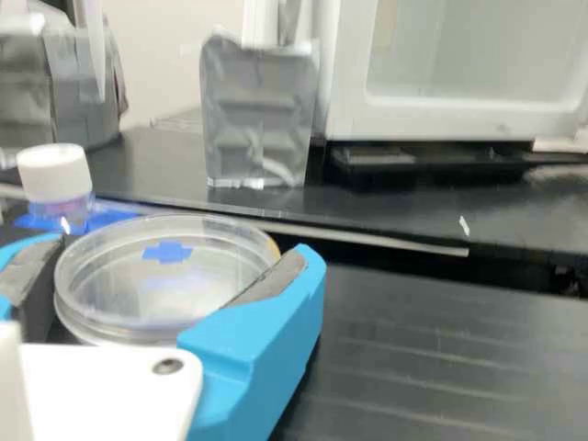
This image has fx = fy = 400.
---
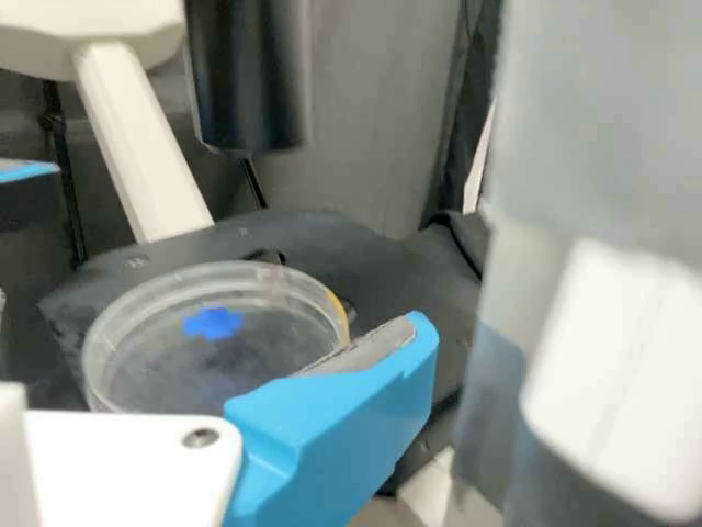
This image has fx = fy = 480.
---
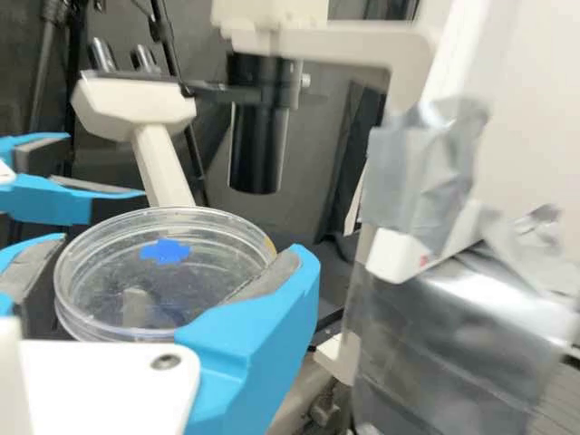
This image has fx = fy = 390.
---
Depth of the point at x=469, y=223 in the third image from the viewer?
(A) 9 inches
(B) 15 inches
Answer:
A
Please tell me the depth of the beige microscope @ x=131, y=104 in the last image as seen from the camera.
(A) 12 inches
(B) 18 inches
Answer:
B
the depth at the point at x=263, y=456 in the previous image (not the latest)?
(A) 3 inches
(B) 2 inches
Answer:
A
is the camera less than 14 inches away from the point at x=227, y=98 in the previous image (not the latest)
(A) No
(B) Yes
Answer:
B
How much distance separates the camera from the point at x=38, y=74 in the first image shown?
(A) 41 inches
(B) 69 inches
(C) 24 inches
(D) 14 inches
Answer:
D
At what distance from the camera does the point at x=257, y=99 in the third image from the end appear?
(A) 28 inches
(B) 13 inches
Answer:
B
